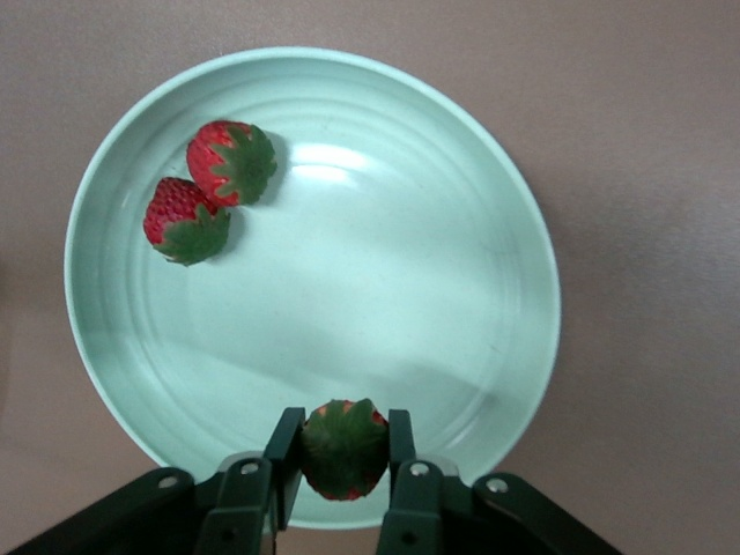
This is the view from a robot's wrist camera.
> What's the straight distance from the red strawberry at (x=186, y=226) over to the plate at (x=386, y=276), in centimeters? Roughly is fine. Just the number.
8
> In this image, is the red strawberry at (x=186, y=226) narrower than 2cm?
No
